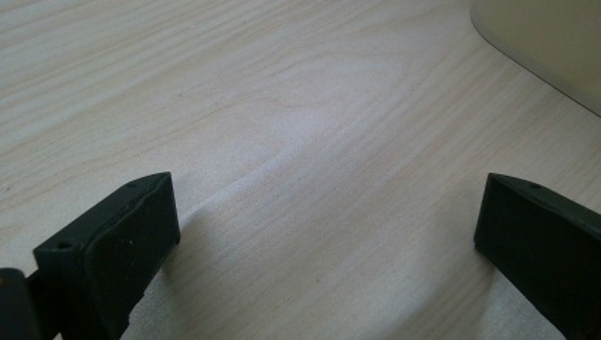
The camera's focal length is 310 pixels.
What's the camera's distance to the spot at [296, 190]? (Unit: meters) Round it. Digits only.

0.13

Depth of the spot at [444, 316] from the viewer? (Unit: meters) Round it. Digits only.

0.12

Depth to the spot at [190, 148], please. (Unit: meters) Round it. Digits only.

0.14

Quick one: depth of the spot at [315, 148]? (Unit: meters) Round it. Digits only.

0.14

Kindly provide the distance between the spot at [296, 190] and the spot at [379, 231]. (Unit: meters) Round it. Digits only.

0.04

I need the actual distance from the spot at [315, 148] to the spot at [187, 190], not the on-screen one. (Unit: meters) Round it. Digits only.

0.06

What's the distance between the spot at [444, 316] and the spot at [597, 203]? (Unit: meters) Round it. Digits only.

0.09

